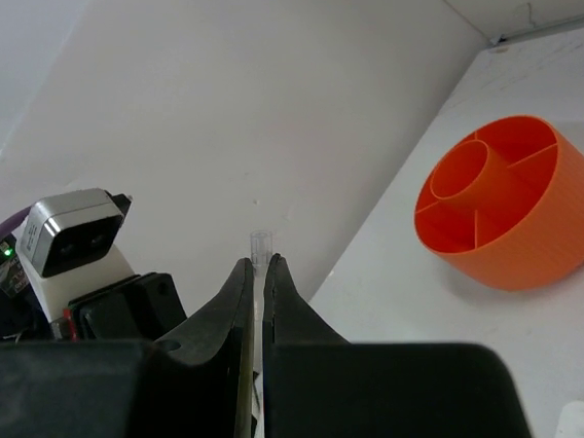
> Need depth of pixel (x=495, y=268) from the camera. Answer in centimetres. Roughly is fine. Use a full sentence.
Measured from the camera, pixel (x=495, y=268) is 35cm away.
> At what distance from the camera does pixel (x=544, y=6) appear (centimetres)? Roughly is fine. Use a full sentence.
Pixel (x=544, y=6) appears at a camera distance of 57cm.
> What is the depth value of pixel (x=415, y=294) (centimetres)? Roughly is fine. Use a full sentence.
Pixel (x=415, y=294) lies at roughly 50cm from the camera.
> What's the z-distance of pixel (x=190, y=175) from the camera (centimetres)? Roughly is fine. Use a full sentence.
The distance from the camera to pixel (x=190, y=175) is 67cm.
> Going by depth from the camera, is pixel (x=274, y=260) the nearer one relative to pixel (x=112, y=153)? (Y/N)
Y
> What's the range from the camera to pixel (x=532, y=178) (centimetres)? Roughly is fine. Use a full sentence.
From the viewpoint of this photo, pixel (x=532, y=178) is 34cm away.
